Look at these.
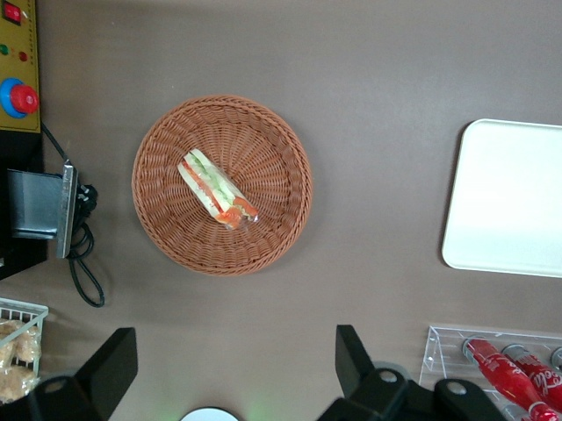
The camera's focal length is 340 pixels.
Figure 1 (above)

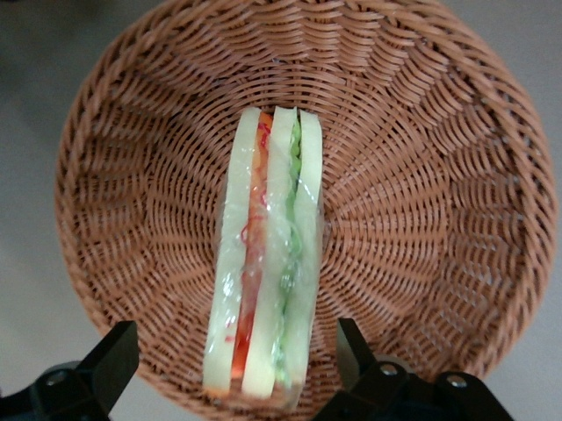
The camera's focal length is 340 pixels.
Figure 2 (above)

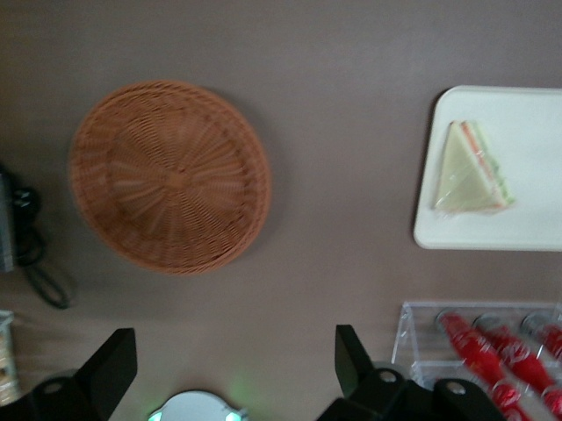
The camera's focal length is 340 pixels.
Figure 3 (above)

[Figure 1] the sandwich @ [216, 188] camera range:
0.505m
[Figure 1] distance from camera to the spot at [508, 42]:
0.557m
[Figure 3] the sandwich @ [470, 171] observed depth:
0.556m
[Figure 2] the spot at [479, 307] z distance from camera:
0.211m
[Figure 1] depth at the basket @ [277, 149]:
0.577m
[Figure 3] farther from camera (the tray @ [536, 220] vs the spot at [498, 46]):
the tray @ [536, 220]
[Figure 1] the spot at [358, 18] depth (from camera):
0.555m
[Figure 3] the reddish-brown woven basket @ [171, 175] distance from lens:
0.541m
